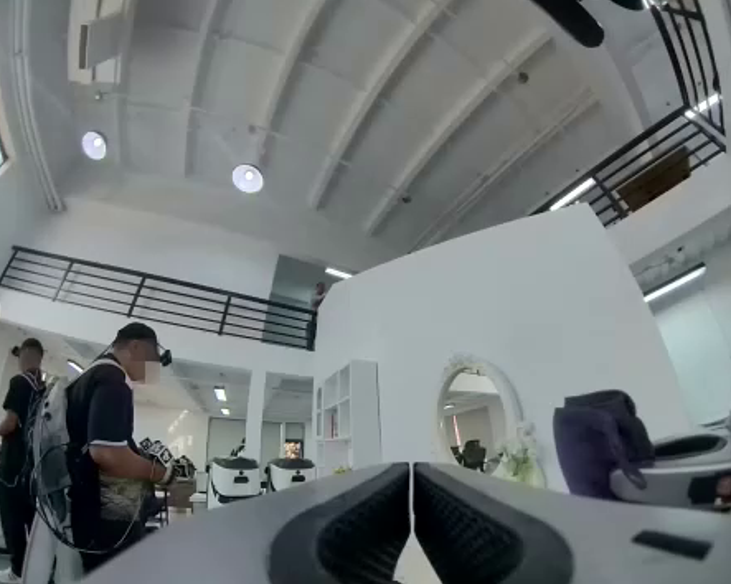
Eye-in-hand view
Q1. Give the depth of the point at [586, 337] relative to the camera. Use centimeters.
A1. 72.0 centimeters.

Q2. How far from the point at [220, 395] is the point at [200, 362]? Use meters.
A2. I get 1.615 meters.

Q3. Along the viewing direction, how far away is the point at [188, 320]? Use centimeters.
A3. Maybe 372.4 centimeters.

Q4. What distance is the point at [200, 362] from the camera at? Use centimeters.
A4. I'd say 336.2 centimeters.

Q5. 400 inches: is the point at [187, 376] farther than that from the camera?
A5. No.

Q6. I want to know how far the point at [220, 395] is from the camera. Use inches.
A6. Its depth is about 177.5 inches.

